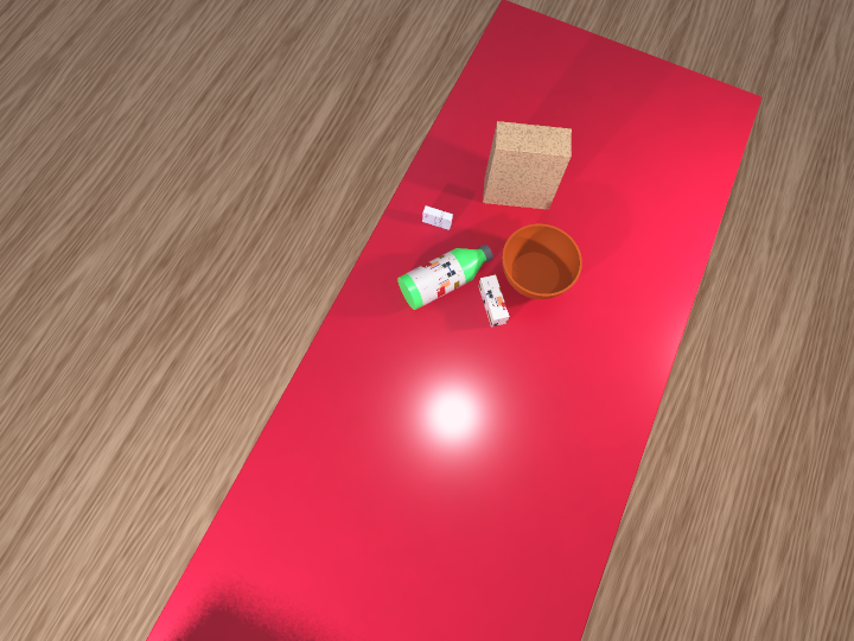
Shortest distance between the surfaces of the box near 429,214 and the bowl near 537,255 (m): 0.114
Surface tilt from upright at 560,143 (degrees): 90
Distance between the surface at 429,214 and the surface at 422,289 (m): 0.161
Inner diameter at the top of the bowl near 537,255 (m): 0.131
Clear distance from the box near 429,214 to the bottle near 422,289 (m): 0.058
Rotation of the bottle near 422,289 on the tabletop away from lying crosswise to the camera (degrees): 30
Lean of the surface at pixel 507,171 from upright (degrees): 0
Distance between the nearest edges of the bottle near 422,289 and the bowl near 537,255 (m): 0.019
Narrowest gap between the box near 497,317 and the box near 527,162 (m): 0.164
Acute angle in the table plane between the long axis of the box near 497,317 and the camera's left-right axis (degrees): 76
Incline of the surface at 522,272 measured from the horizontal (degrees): 0
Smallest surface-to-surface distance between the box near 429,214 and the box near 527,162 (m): 0.076
